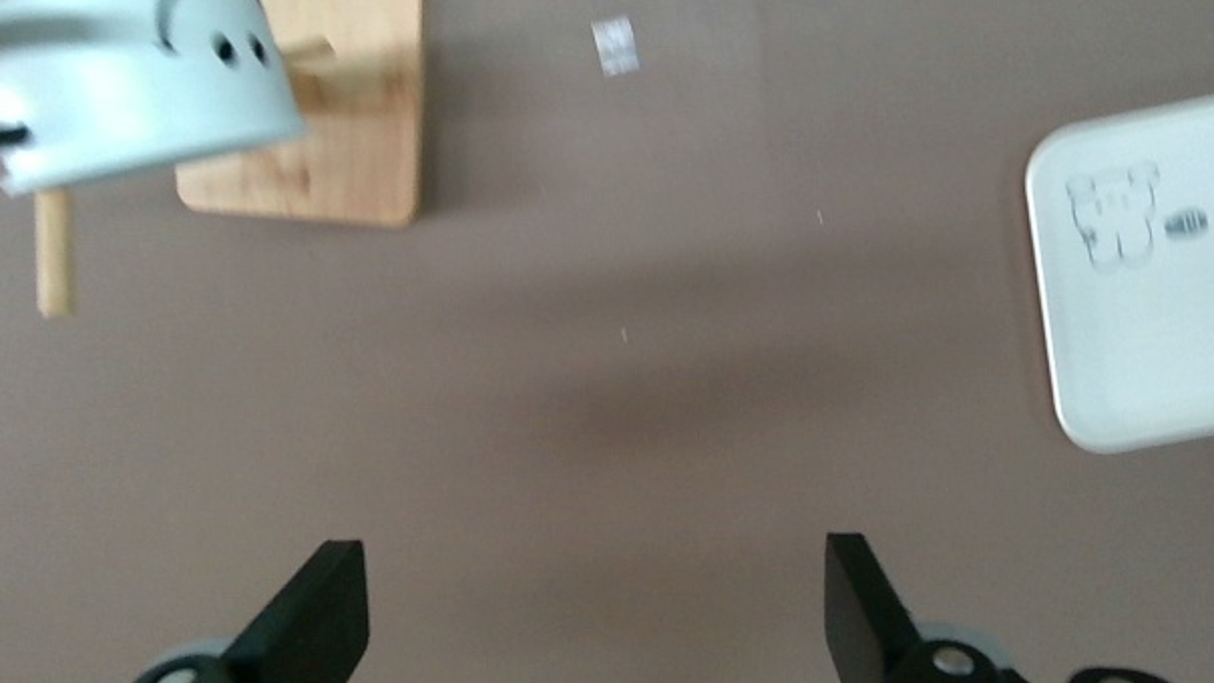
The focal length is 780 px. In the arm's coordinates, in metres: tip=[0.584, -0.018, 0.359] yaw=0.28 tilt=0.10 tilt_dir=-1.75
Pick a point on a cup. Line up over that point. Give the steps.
Cup: at (121, 11)
Where the gripper would land: (659, 255)
Error right in the image ≈ -0.148 m
Error up in the image ≈ 0.125 m
Image right, in the arm's axes = (cos(yaw), sin(yaw)) = (cos(0.28), sin(0.28)) = (0.961, 0.276)
Image up, in the arm's axes = (-sin(yaw), cos(yaw)) = (-0.276, 0.961)
Move = error right × image right + error up × image up = -0.148 × (0.961, 0.276) + 0.125 × (-0.276, 0.961) = (-0.177, 0.079) m
Target = tip + move = (0.584, -0.018) + (-0.177, 0.079) = (0.407, 0.061) m
Length of the move = √((-0.177)² + 0.079²) = 0.194 m
Lined up before the move (within 0.02 m)? 0.194 ≥ 0.02, so no
